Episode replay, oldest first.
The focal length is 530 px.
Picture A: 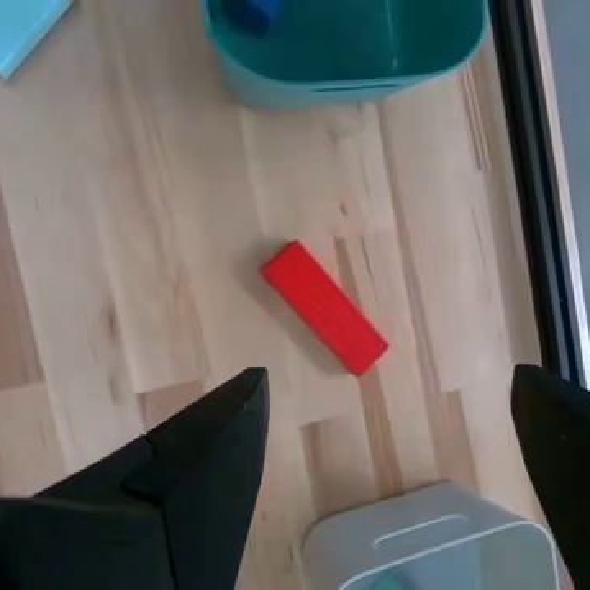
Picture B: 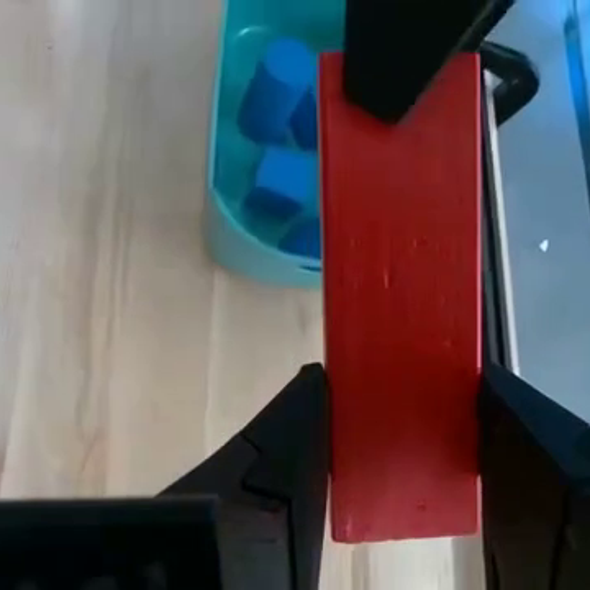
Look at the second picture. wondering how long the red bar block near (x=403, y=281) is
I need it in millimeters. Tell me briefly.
Looks like 75 mm.

